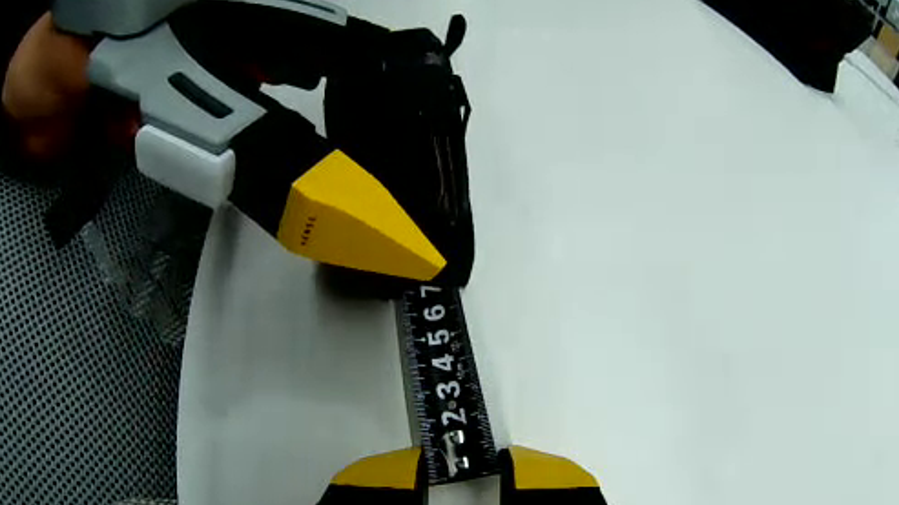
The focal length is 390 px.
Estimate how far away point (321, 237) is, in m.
0.11
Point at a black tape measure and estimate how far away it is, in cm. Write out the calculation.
Position in the image: (444, 385)
Edges: (407, 391), (476, 374)
Size in pixels = sqrt((476 - 407)^2 + (391 - 374)^2) = 71 px
Physical size: about 2.2 cm
Depth = focal length * physical size / size in pixels = 390 * 2.2 / 71 = 12.1 cm
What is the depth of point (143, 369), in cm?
14.5
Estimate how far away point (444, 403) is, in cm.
11.2
